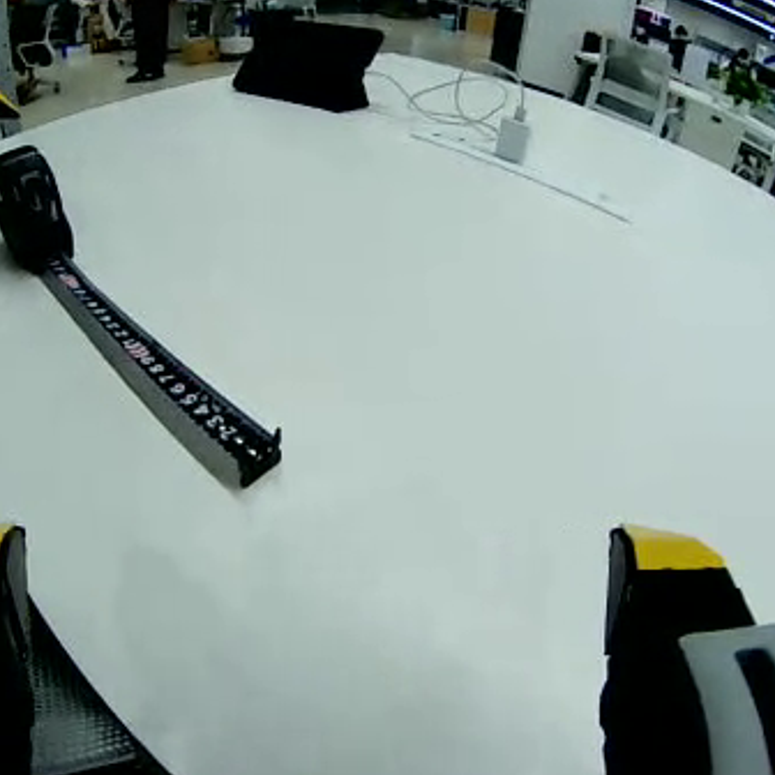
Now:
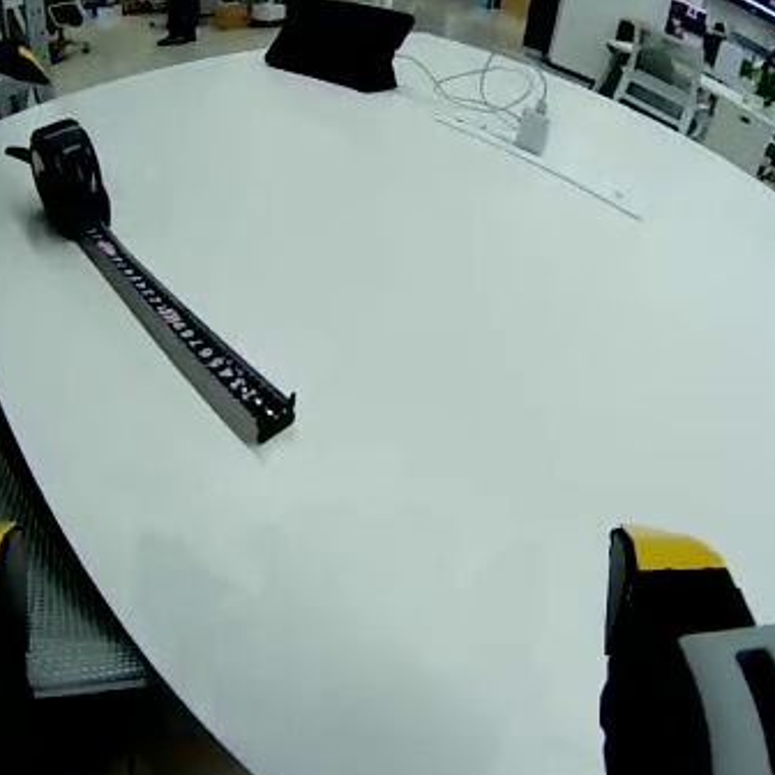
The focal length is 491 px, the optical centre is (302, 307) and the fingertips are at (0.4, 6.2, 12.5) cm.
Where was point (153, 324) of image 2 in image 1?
[119, 360]
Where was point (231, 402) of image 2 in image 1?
[209, 443]
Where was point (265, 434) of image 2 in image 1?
[249, 477]
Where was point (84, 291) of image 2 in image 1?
[46, 327]
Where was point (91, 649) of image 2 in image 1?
[80, 726]
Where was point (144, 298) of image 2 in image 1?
[108, 332]
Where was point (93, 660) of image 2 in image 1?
[84, 738]
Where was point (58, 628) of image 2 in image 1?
[49, 709]
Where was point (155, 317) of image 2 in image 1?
[122, 352]
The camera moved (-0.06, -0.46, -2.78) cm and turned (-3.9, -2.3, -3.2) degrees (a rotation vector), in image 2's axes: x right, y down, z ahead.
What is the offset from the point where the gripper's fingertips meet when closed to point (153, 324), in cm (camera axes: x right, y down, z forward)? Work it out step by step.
Same point in image 1: (119, 360)
Lens distortion: too large to triangulate
Depth ≈ 29.3 cm
Right of the camera ≈ -9.2 cm
Down from the camera ≈ 1.0 cm
From the fingertips = (right, down, depth) − fingertips = (-9.2, 1.0, 29.3) − (0.4, 6.2, 12.5) = (-9.6, -5.2, 16.8) cm
Would the fingertips close on that exact spot? no
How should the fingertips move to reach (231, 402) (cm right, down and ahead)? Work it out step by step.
Same point in image 1: (209, 443)
Lens distortion: small
With the camera's turn undone = (209, 443) rotated by (3.9, 2.3, 3.2) degrees = (224, 402)
Disparity in x = 224 − 231 = -7 px, too small to triangulate
Depth ≈ 24.9 cm
Right of the camera = (x − centre x) × depth ÷ focal length = (231 − 302) × 24.9 ÷ 491 = -3.6 cm
Down from the camera = (y − centre y) × depth ÷ focal length = (402 − 307) × 24.9 ÷ 491 = 4.8 cm
From the fingertips = (right, down, depth) − fingertips = (-3.6, 4.8, 24.9) − (0.4, 6.2, 12.5) = (-4.0, -1.4, 12.4) cm
Would the fingertips close on that exact spot? no
